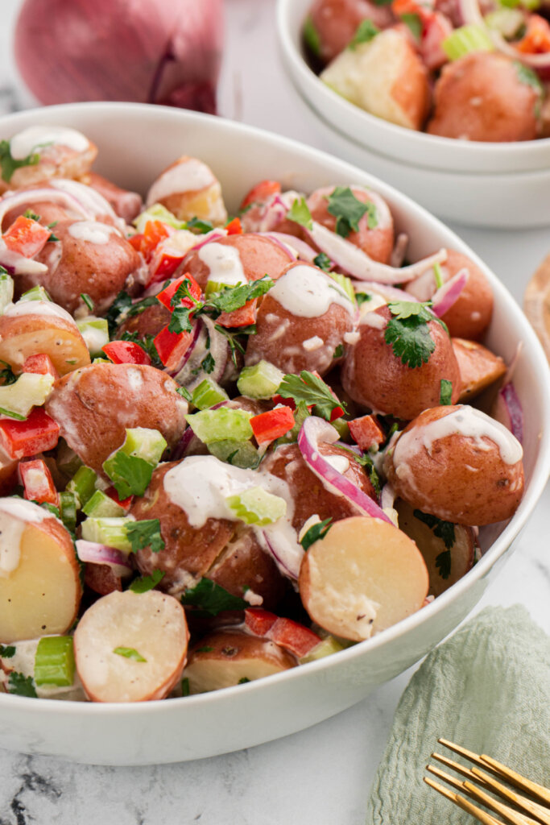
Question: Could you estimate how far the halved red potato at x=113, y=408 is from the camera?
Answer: 436 millimeters

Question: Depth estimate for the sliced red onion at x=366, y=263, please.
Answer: 523 millimeters

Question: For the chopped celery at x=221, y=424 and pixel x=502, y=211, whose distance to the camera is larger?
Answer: pixel x=502, y=211

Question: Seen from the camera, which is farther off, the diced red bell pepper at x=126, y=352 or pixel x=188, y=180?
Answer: pixel x=188, y=180

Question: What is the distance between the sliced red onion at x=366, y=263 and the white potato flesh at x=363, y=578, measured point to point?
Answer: 157 millimeters

